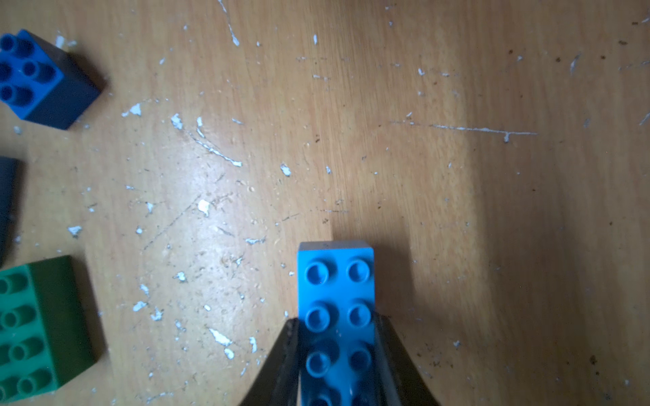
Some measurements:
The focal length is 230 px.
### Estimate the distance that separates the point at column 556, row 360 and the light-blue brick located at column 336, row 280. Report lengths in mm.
147mm

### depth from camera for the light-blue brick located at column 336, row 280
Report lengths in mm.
88mm

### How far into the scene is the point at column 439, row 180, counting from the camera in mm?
132mm

